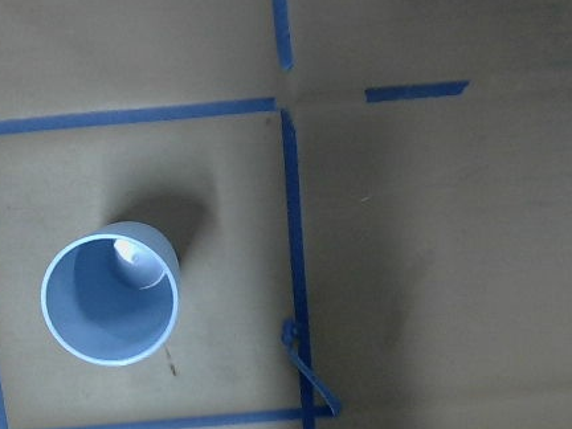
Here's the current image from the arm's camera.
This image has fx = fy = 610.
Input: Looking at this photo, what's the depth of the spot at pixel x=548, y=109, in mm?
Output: Around 452 millimetres.
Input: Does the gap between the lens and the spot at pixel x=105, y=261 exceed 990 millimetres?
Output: no
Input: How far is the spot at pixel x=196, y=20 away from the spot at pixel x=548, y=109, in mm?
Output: Just about 257 millimetres.
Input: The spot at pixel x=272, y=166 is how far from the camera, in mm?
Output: 442 millimetres.
